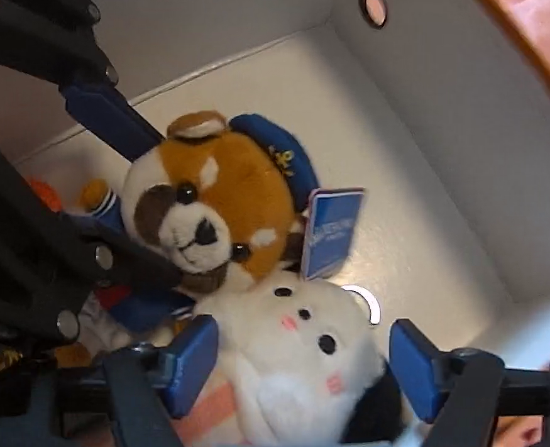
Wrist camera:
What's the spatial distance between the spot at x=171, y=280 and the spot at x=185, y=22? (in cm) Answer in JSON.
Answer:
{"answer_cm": 13.4}
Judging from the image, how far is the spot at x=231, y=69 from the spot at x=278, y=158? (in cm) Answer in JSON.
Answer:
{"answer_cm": 11.3}
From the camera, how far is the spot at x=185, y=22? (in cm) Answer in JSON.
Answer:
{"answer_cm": 22.3}
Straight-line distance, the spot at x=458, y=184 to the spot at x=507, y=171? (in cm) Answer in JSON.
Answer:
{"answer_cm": 4.1}
